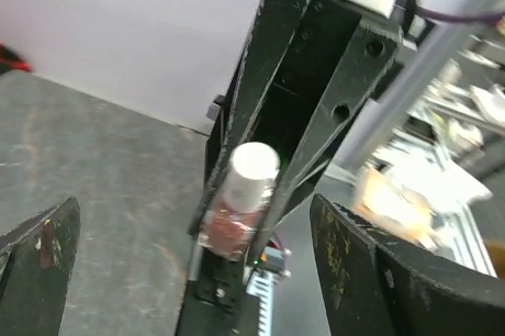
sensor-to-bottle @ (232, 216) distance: 17.5 cm
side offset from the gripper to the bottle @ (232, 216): right 1.4 cm
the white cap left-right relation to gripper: right
